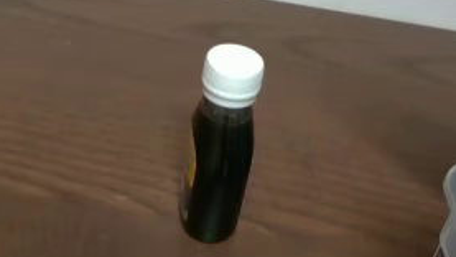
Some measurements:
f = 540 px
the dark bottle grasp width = 1.3 inches
